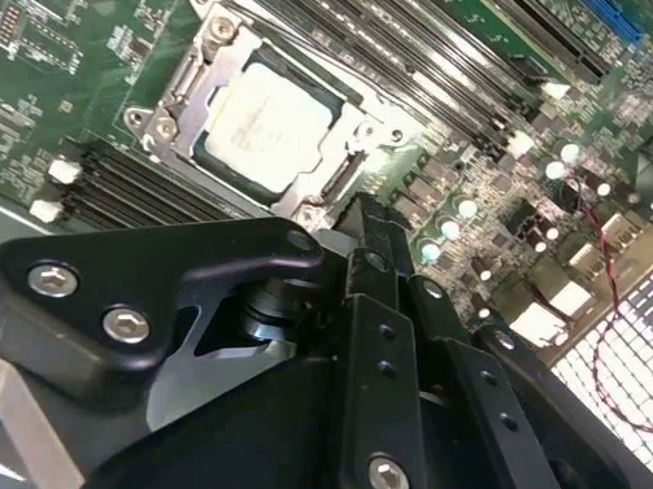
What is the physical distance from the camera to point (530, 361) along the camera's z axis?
110 mm

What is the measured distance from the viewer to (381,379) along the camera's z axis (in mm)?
79

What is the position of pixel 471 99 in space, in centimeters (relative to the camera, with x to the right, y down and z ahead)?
(6.0, -6.0, 21.3)

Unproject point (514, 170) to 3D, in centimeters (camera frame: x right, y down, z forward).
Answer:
(8.5, -3.3, 23.0)

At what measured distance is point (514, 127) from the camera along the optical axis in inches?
8.17

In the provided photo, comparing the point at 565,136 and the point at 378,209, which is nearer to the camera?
the point at 378,209

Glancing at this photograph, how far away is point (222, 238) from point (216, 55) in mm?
124

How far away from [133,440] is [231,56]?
16.5 cm

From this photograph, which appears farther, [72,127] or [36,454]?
[72,127]

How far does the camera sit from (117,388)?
6.7 centimetres

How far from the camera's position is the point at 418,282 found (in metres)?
0.126

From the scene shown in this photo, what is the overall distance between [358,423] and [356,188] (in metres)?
0.170

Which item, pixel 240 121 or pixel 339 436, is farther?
pixel 240 121

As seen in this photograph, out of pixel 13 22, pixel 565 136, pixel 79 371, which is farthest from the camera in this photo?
pixel 565 136

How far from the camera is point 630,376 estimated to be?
0.651ft

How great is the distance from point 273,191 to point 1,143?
11.5cm

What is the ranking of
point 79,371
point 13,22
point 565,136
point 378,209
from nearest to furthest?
point 79,371
point 378,209
point 13,22
point 565,136

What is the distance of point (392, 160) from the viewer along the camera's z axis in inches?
8.90

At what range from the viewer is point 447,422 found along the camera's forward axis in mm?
86

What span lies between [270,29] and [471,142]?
0.314ft

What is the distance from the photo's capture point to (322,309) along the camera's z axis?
11.3cm

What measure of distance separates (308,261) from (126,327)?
47 mm

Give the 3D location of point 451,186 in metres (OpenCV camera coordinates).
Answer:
(0.056, -0.026, 0.232)
